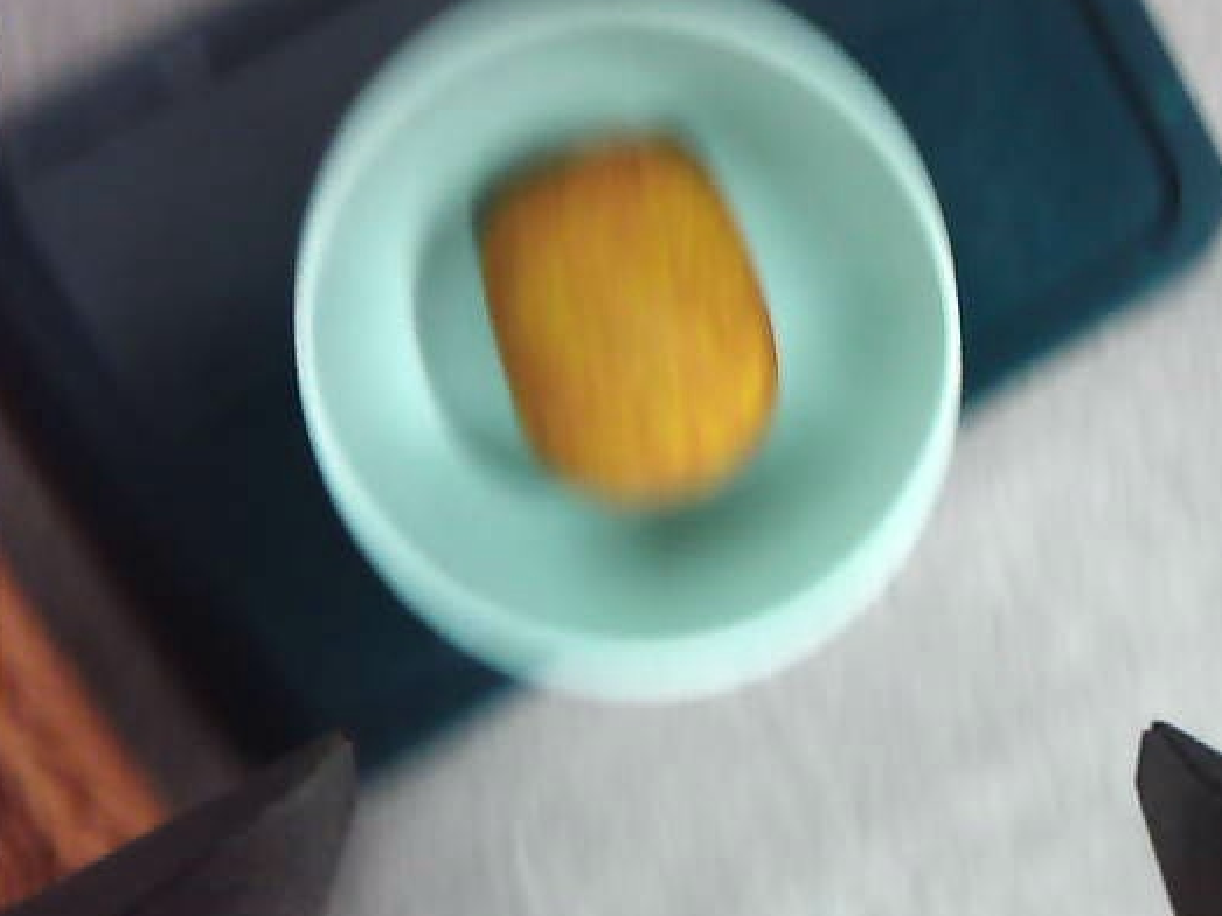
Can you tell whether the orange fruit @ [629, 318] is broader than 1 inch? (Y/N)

Y

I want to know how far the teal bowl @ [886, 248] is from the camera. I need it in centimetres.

21.7

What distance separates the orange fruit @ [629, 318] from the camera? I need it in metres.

0.207

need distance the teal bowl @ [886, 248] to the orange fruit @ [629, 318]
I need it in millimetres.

55

